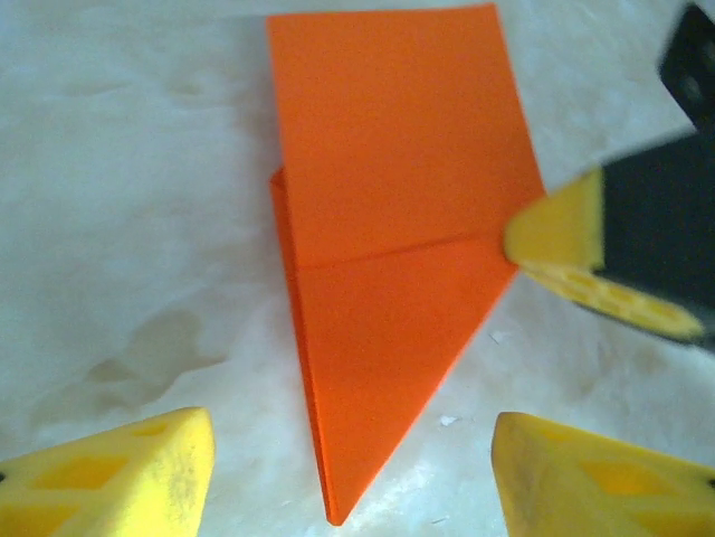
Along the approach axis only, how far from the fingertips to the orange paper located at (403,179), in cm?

9.3 cm

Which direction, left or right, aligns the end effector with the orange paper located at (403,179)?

right

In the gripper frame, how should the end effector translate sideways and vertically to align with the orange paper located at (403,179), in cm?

1.8 cm to the right, 3.1 cm up

